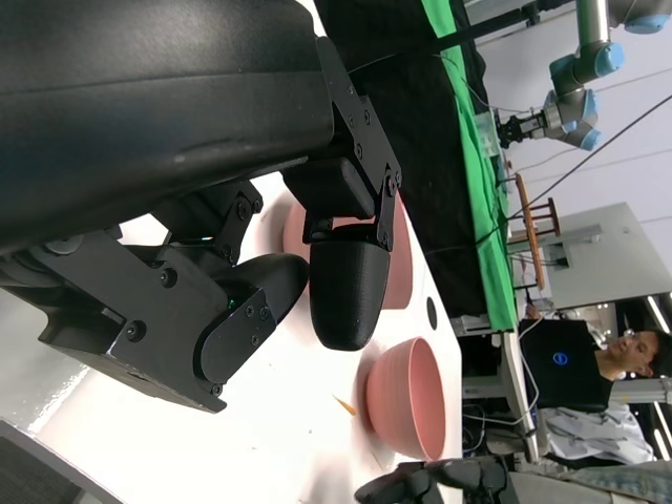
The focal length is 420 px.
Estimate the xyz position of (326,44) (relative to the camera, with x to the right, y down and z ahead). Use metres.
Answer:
(-0.004, -0.058, 0.116)

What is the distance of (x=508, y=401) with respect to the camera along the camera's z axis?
4.474 feet

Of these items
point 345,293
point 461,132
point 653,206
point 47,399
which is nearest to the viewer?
point 345,293

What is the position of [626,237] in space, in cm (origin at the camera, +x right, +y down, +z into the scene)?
(107.9, -5.4, 156.4)

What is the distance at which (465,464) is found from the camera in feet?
0.87

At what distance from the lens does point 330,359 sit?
367 millimetres

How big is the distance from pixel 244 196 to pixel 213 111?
0.07m

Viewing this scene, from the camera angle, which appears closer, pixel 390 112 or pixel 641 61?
pixel 390 112

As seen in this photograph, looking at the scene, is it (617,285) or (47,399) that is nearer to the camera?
(47,399)

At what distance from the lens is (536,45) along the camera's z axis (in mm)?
2010

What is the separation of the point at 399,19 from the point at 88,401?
33.13 inches

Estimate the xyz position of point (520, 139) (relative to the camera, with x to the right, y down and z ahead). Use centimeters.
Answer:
(58.9, -37.4, 136.8)

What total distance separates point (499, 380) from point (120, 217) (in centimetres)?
150.3

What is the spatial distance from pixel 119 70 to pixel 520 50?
2.39 meters

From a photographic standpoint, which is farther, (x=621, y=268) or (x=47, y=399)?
(x=621, y=268)

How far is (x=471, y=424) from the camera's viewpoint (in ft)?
4.99

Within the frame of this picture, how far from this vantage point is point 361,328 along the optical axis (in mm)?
137

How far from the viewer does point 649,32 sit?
1485mm

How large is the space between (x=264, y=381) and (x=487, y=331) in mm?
1032

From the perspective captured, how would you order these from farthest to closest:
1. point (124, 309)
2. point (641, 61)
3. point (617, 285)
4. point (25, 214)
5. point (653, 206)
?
point (653, 206) → point (641, 61) → point (617, 285) → point (124, 309) → point (25, 214)

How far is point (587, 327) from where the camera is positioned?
1.57 metres

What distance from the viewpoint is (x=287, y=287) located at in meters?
0.13

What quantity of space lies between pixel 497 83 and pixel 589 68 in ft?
3.13
